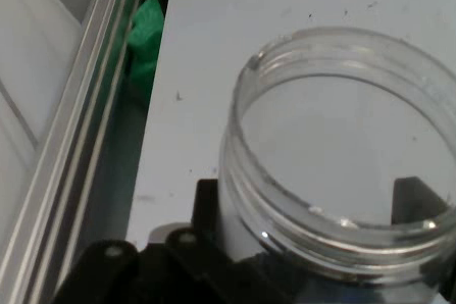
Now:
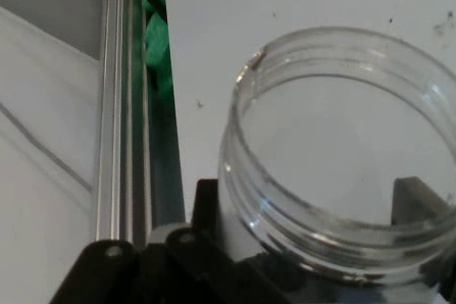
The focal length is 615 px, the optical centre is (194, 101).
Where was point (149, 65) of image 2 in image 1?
[130, 45]
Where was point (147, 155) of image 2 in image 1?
[103, 130]
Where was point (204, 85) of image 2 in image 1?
[188, 80]
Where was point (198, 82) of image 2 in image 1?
[182, 75]
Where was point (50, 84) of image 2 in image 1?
[28, 29]
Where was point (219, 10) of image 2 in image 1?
[224, 15]
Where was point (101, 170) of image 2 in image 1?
[53, 130]
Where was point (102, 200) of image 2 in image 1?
[45, 159]
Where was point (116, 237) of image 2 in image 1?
[51, 199]
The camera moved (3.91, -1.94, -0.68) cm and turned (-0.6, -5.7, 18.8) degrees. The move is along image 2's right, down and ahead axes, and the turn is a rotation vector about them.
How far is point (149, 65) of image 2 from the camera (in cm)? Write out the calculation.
Match in image 1: (130, 45)
Lens distortion: small
With the camera's turn undone = (130, 45) rotated by (0.6, 5.7, -18.8) degrees = (175, 53)
Shift in x = 175 - 149 = 26 px
Pixels from centre = 175 - 194 = -19 px
Depth = (focal length * move right - pixels from centre * move ahead) / shift = (615 * 3.91 - (-19) * (-0.68)) / 26 = (2404.65 - 12.92) / 26 = 2391.73 / 26 = 92.0 cm
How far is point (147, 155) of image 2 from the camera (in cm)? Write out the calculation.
Match in image 1: (103, 130)
Lens distortion: small
With the camera's turn undone = (103, 130) rotated by (0.6, 5.7, -18.8) degrees = (177, 141)
Shift in x = 177 - 147 = 30 px
Pixels from centre = 177 - 194 = -17 px
Depth = (focal length * move right - pixels from centre * move ahead) / shift = (615 * 3.91 - (-17) * (-0.68)) / 30 = (2404.65 - 11.56) / 30 = 2393.09 / 30 = 79.8 cm
